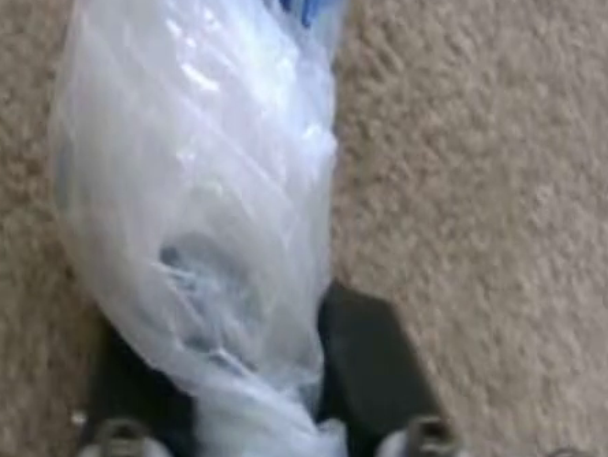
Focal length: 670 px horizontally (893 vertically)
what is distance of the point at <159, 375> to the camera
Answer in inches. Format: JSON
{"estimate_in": 3.8}
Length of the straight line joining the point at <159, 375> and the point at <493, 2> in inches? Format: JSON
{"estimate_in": 5.6}
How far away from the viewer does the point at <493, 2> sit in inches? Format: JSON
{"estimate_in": 7.9}
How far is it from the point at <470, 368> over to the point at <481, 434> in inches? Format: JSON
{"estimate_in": 0.5}
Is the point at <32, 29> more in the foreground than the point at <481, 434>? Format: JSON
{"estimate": true}
